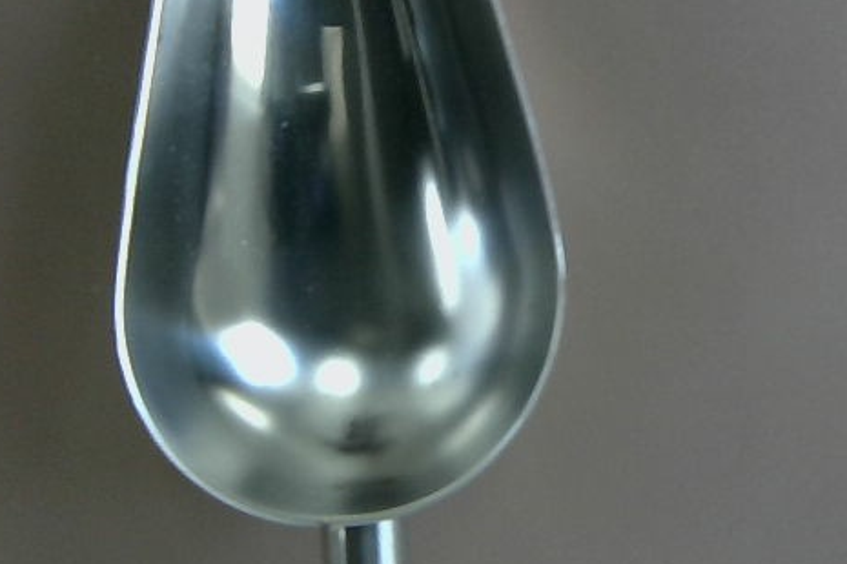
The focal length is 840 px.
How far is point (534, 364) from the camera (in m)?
0.20
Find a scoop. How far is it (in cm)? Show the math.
Position in the image: (339, 288)
Edge pixels: (123, 231), (561, 276)
Apparent size = √((561 − 123)² + (276 − 231)²) = 440 px
Actual size ≈ 10.0 cm
Distance from the camera = focal length × actual size / apparent size = 840 × 10.0 / 440 = 19.1 cm
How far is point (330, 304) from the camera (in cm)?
18.7
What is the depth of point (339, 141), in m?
0.19
